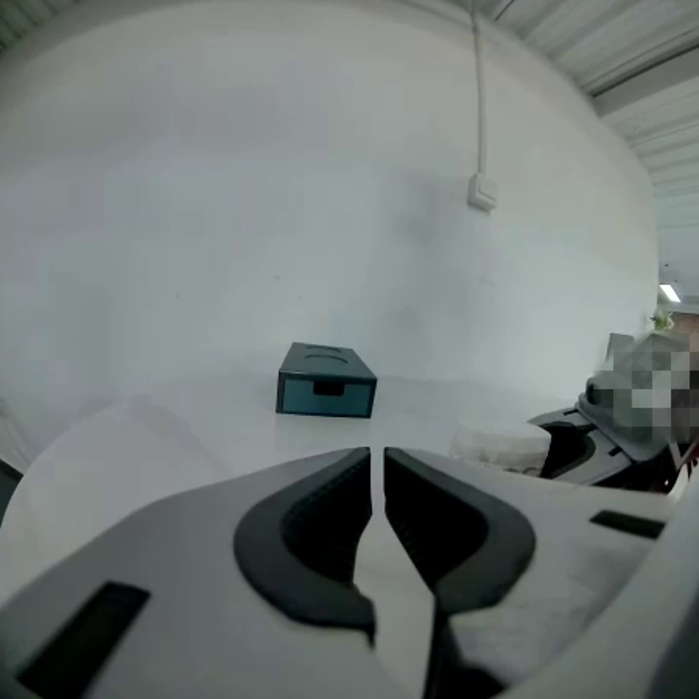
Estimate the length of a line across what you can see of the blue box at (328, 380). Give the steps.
Actual span ~ 14.6 cm
Endpoints: (279, 377), (375, 384)
Apparent span = sqrt((375 - 279)**2 + (384 - 377)**2) = 96 px
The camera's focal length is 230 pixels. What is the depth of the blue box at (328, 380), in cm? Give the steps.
Depth = focal length * actual span / apparent span = 230 * 14.6 / 96 = 35.0 cm
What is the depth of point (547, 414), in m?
0.198
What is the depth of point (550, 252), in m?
0.744
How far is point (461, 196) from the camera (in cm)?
61.9
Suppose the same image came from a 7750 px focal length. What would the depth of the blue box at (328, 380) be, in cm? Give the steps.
Depth = focal length * actual span / apparent span = 7750 * 14.6 / 96 = 1178.6 cm
